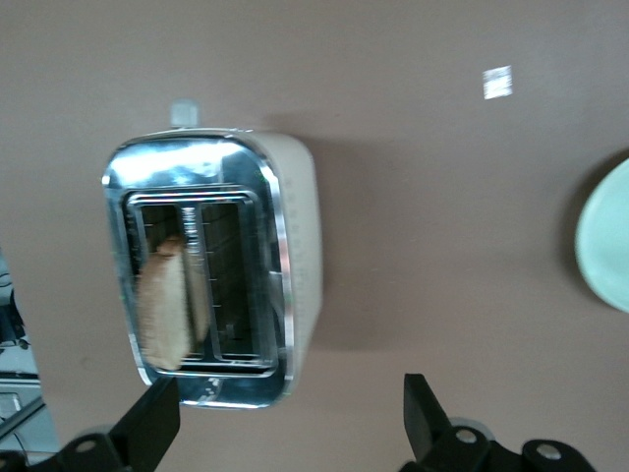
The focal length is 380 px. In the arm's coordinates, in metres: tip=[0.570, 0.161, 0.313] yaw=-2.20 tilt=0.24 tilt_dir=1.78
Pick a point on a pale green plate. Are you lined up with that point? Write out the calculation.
Pale green plate: at (607, 241)
Spot straight below the gripper: (350, 222)
Gap right in the image: about 0.292 m
Gap up in the image: about -0.017 m
Image right, in the arm's axes = (cos(yaw), sin(yaw)) = (cos(-2.20), sin(-2.20)) = (-0.589, -0.808)
Image up, in the arm's axes = (-sin(yaw), cos(yaw)) = (0.808, -0.589)
Move = gap right * image right + gap up * image up = 0.292 * (-0.589, -0.808) + (-0.017) * (0.808, -0.589) = (-0.186, -0.226) m
Goal = tip + move = (0.570, 0.161) + (-0.186, -0.226) = (0.384, -0.065) m
Distance to move = sqrt((-0.186)^2 + (-0.226)^2) = 0.293 m
Lined up (within 0.02 m)? 0.293 >= 0.02, so no
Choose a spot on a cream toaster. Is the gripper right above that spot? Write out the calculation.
Cream toaster: at (300, 247)
Spot straight below the gripper: (350, 222)
Gap right in the image: about -0.035 m
Gap up in the image: about 0.007 m (measured in the arm's xy plane; from this camera angle, the point appears below the landing spot)
Image right, in the arm's axes = (cos(yaw), sin(yaw)) = (cos(-2.20), sin(-2.20)) = (-0.589, -0.808)
Image up, in the arm's axes = (-sin(yaw), cos(yaw)) = (0.808, -0.589)
Move = gap right * image right + gap up * image up = -0.035 * (-0.589, -0.808) + 0.007 * (0.808, -0.589) = (0.026, 0.024) m
Goal = tip + move = (0.570, 0.161) + (0.026, 0.024) = (0.596, 0.185) m
Distance to move = sqrt(0.026^2 + 0.024^2) = 0.035 m
Lined up (within 0.02 m)? 0.035 >= 0.02, so no
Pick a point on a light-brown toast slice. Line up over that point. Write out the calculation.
Light-brown toast slice: at (165, 310)
Spot straight below the gripper: (350, 222)
Gap right in the image: about -0.123 m
Gap up in the image: about -0.021 m
Image right, in the arm's axes = (cos(yaw), sin(yaw)) = (cos(-2.20), sin(-2.20)) = (-0.589, -0.808)
Image up, in the arm's axes = (-sin(yaw), cos(yaw)) = (0.808, -0.589)
Move = gap right * image right + gap up * image up = -0.123 * (-0.589, -0.808) + (-0.021) * (0.808, -0.589) = (0.055, 0.112) m
Goal = tip + move = (0.570, 0.161) + (0.055, 0.112) = (0.625, 0.273) m
Distance to move = sqrt(0.055^2 + 0.112^2) = 0.125 m
Lined up to begin with (within 0.02 m)? 0.125 >= 0.02, so no
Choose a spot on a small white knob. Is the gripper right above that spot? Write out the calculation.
Small white knob: at (185, 112)
Spot straight below the gripper: (350, 222)
Gap right in the image: about -0.202 m
Gap up in the image: about 0.136 m
Image right, in the arm's axes = (cos(yaw), sin(yaw)) = (cos(-2.20), sin(-2.20)) = (-0.589, -0.808)
Image up, in the arm's axes = (-sin(yaw), cos(yaw)) = (0.808, -0.589)
Move = gap right * image right + gap up * image up = -0.202 * (-0.589, -0.808) + 0.136 * (0.808, -0.589) = (0.229, 0.083) m
Goal = tip + move = (0.570, 0.161) + (0.229, 0.083) = (0.799, 0.244) m
Distance to move = sqrt(0.229^2 + 0.083^2) = 0.244 m
Lined up (within 0.02 m)? 0.244 >= 0.02, so no
